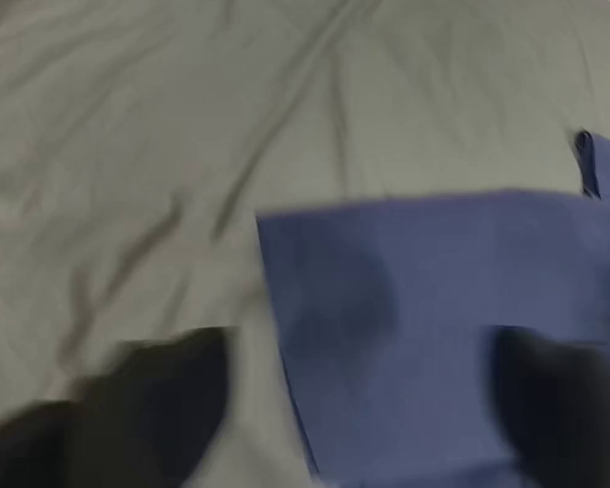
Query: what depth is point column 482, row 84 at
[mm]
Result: 244 millimetres
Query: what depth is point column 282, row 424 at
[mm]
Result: 143 millimetres
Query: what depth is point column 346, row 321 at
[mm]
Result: 160 millimetres
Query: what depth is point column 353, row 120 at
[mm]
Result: 208 millimetres
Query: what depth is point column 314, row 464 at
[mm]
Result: 136 millimetres
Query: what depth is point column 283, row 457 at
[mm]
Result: 137 millimetres
